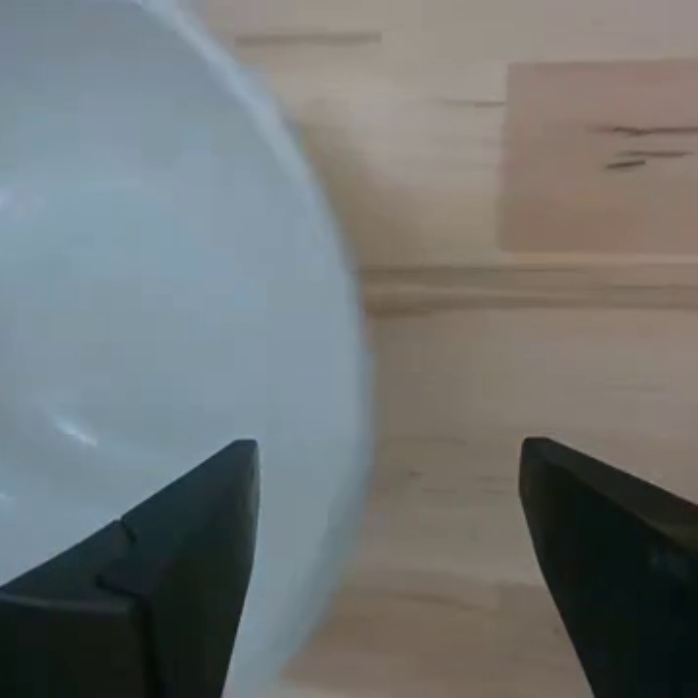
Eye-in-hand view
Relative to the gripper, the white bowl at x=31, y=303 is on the left.
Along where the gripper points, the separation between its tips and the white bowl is 7.0 centimeters.
